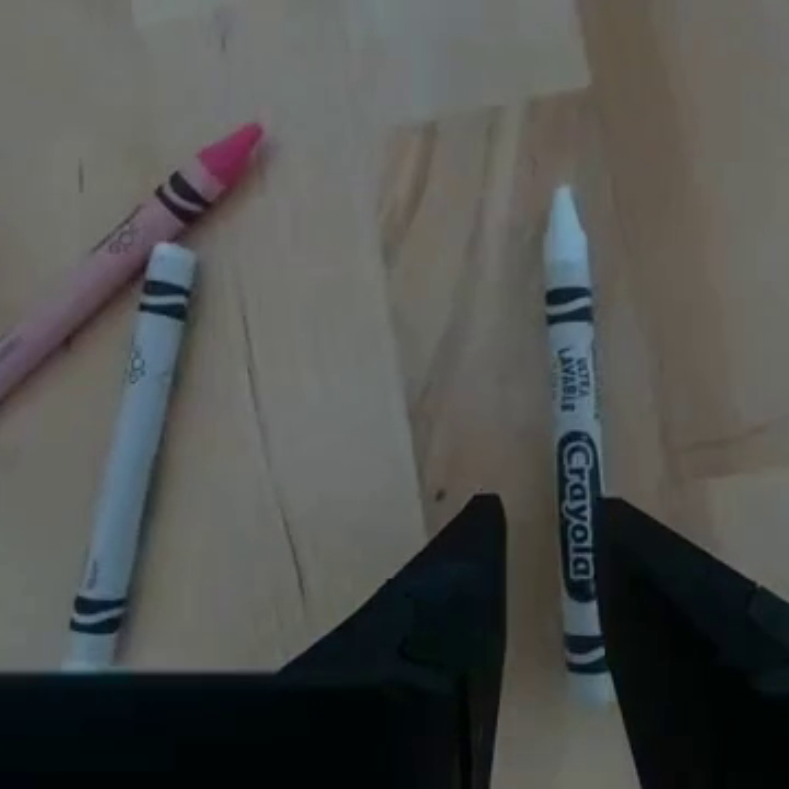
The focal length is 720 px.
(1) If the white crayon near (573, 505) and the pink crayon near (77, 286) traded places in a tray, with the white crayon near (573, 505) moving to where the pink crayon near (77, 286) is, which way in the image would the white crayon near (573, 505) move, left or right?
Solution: Left.
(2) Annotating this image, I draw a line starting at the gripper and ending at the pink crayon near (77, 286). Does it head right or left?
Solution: Left.
